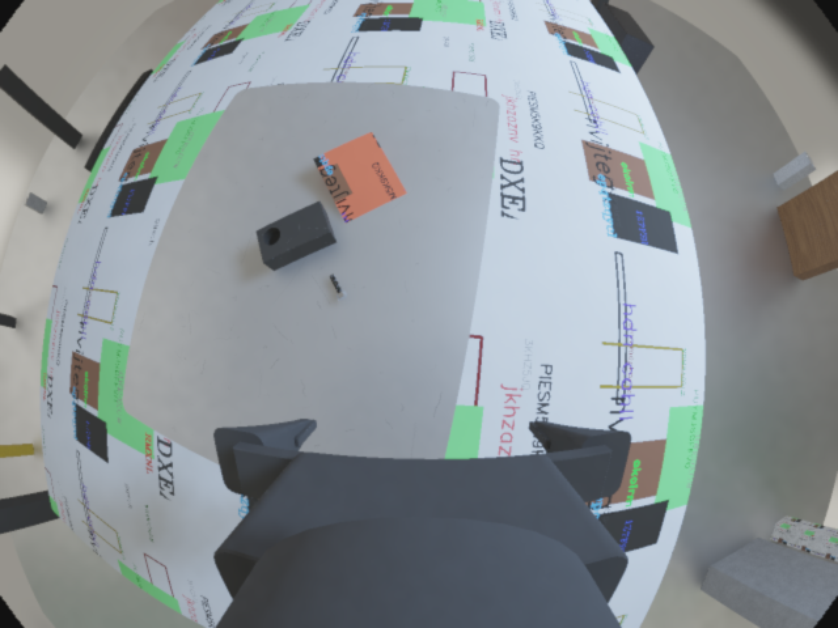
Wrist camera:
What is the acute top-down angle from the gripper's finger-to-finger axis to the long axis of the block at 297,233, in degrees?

around 23°

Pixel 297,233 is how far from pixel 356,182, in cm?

around 8 cm

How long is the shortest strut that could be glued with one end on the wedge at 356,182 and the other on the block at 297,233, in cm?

around 1 cm

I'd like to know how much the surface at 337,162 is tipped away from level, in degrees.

around 14°

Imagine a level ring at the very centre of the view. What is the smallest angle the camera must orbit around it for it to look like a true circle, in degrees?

around 11°

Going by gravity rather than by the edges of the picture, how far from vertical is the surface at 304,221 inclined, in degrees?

around 90°

